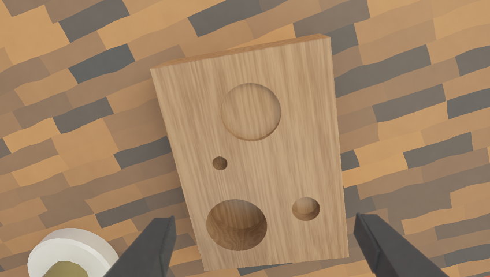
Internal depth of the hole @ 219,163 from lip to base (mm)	12
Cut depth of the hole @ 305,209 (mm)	10
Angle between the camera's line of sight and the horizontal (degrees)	69
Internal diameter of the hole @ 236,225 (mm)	49
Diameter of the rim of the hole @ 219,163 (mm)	11
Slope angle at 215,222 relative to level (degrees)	90
